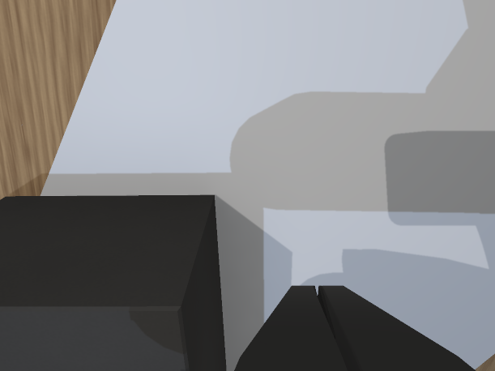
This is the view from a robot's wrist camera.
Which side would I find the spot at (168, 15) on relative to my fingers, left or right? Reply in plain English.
Should be left.

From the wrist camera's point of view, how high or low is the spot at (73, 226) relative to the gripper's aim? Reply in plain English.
Offset is 6 millimeters up.

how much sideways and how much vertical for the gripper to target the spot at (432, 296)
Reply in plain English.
Shift it 69 millimeters right and 48 millimeters down.

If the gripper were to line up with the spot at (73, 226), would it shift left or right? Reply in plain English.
For the spot at (73, 226), it's left.

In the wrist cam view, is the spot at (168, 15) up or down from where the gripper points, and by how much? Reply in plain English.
Estimate: 75 millimeters up.

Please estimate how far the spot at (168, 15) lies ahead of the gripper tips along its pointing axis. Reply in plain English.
Something like 55 millimeters.

